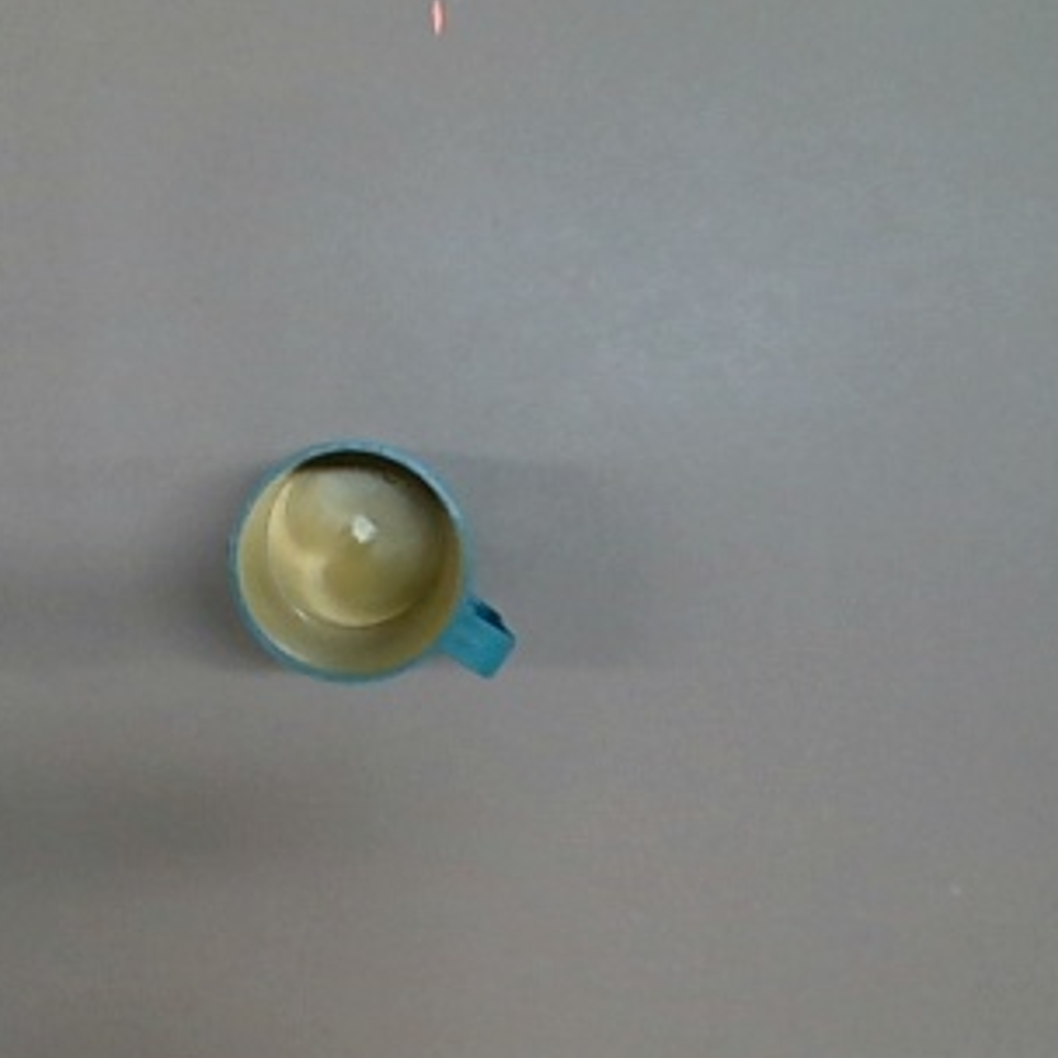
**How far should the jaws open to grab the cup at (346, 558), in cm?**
9.3

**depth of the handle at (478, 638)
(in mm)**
528

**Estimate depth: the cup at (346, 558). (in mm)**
548

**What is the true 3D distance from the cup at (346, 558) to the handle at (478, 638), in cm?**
6.5

